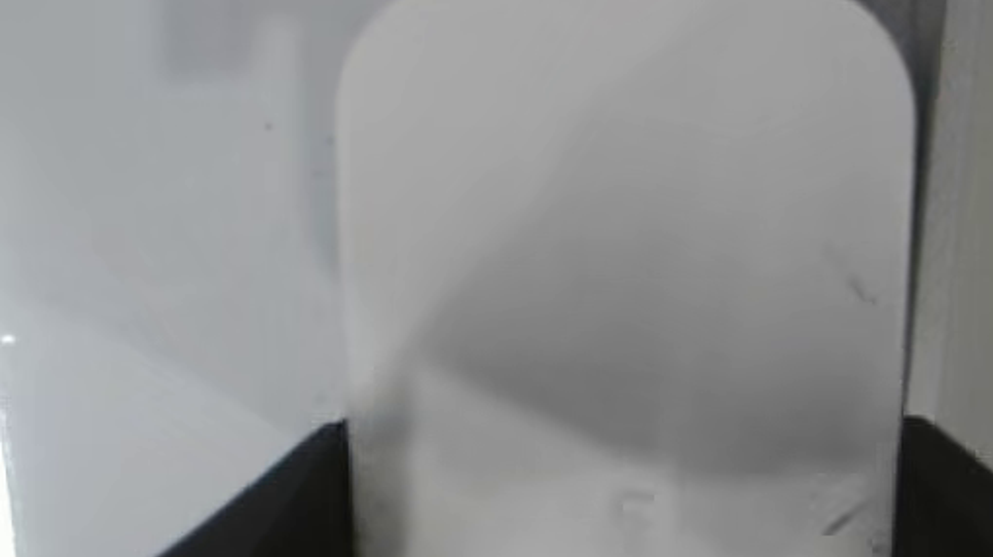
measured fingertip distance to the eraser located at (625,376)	0.9 inches
